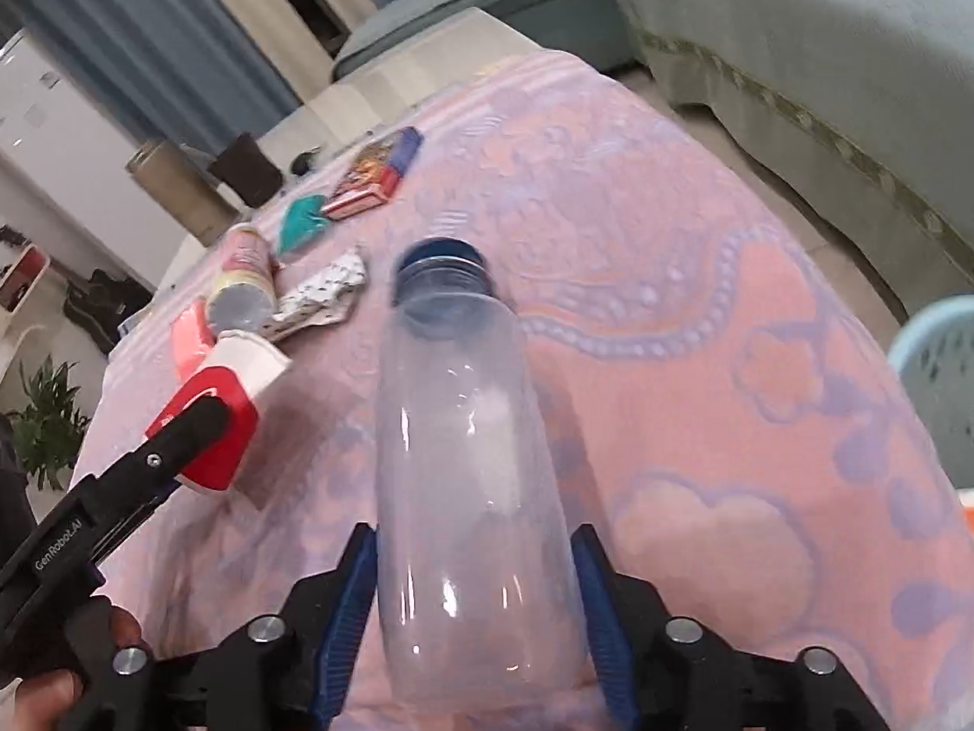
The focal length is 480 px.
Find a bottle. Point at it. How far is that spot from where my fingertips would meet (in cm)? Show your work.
Where the fingertips would meet: at (481, 555), depth ≈ 12.9 cm
Bottle: at (480, 611), depth ≈ 9.4 cm
Forward = object depth - fingertip depth = 9.4 - 12.9 = -3.5 cm
Right of the fingertips ≈ 0.0 cm
Down from the fingertips ≈ 0.2 cm
Straight-line distance = sqrt(forward^2 + right^2 + down^2) = sqrt((-3.5)^2 + 0.0^2 + 0.2^2) = 3.5 cm
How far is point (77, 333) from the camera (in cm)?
161.0
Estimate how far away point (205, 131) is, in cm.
178.2
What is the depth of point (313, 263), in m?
0.332
